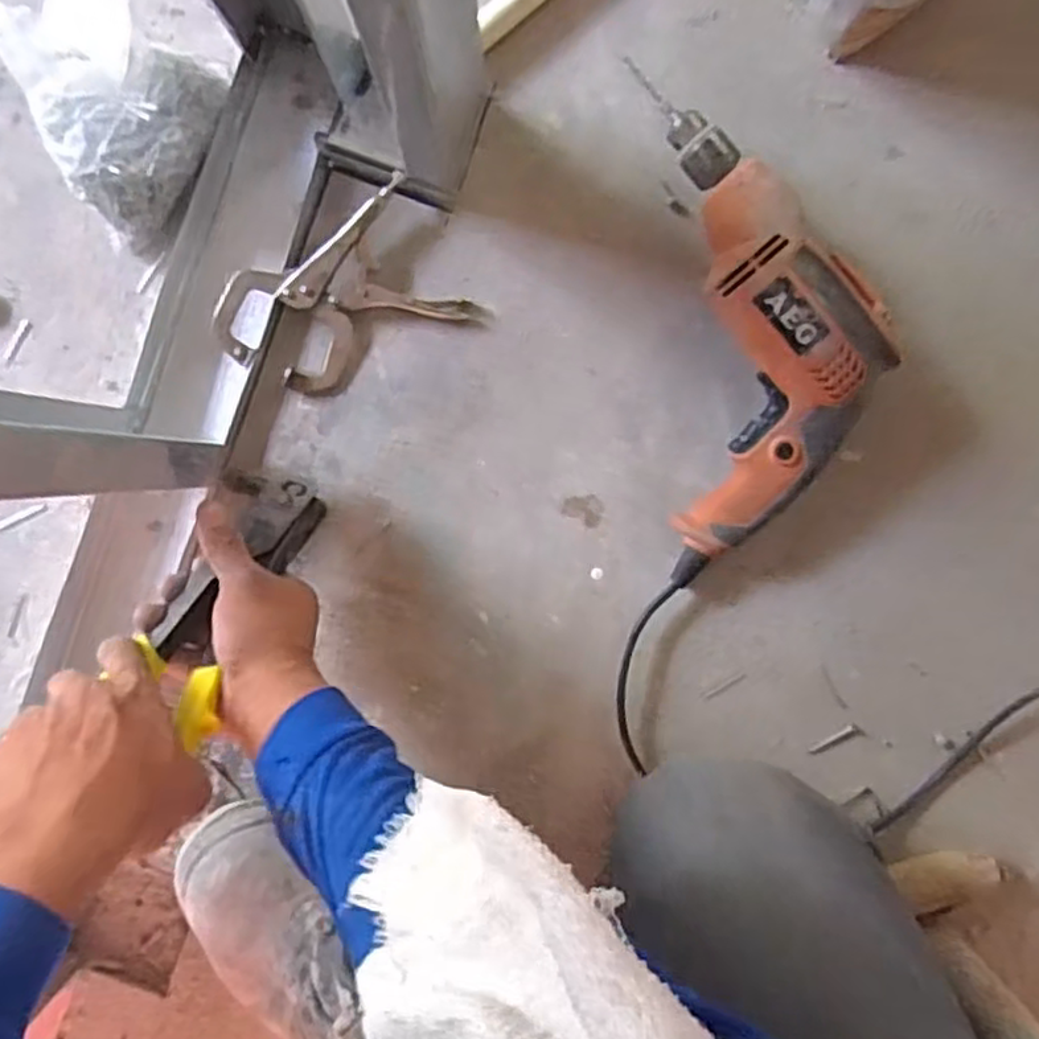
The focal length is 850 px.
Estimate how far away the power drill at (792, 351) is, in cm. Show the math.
Edges: (627, 59), (677, 586)
Real size parallel to the image plane ≈ 35.3 cm
Size in pixels = sqrt((677 - 627)^2 + (586 - 59)^2) = 529 px
Distance = focal length * real size / size in pixels = 850 * 35.3 / 529 = 56.7 cm
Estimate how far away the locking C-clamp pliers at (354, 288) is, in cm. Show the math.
Edges: (217, 300), (404, 189)
Real size parallel to the image plane ≈ 15.0 cm
Size in pixels = sqrt((404 - 217)^2 + (300 - 189)^2) = 217 px
Distance = focal length * real size / size in pixels = 850 * 15.0 / 217 = 58.8 cm
